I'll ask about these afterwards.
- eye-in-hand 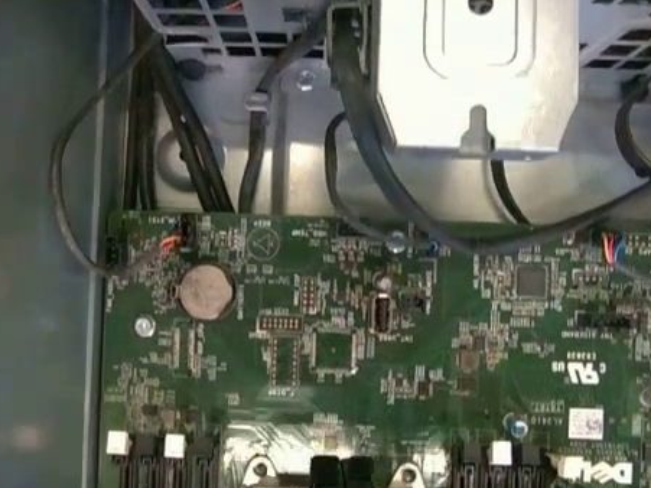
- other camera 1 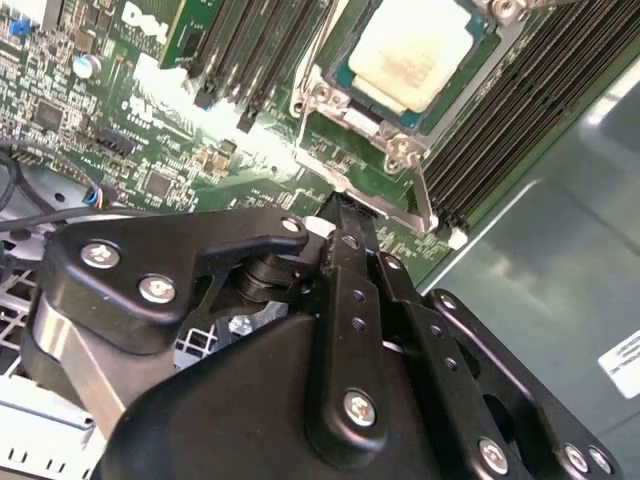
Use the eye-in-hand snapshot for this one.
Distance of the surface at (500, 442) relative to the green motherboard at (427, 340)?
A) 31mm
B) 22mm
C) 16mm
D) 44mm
D)
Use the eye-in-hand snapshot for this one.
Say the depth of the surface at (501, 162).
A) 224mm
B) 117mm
A)
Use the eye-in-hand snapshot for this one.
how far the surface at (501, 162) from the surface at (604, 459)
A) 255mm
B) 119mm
B)
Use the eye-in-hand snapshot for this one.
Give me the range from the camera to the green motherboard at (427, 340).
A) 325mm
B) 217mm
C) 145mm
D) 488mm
B)
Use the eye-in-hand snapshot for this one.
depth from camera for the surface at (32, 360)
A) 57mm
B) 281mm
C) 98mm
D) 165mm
D)
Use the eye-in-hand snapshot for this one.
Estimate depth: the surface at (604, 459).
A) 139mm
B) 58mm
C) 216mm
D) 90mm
C)
